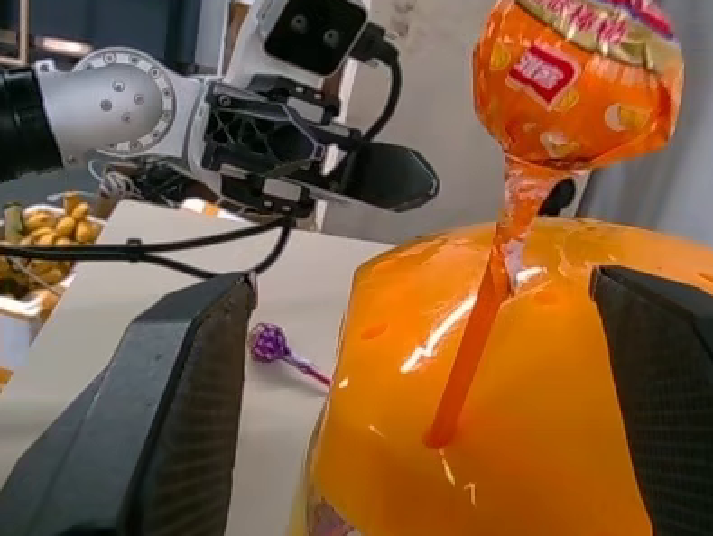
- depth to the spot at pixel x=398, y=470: 12.0 centimetres
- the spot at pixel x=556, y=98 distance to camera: 9.5 centimetres
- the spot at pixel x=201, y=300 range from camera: 8.7 centimetres
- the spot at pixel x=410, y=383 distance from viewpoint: 12.7 centimetres
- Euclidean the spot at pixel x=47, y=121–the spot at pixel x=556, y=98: 32.2 centimetres
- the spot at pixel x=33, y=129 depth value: 35.6 centimetres
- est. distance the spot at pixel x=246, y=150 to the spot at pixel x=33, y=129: 10.9 centimetres
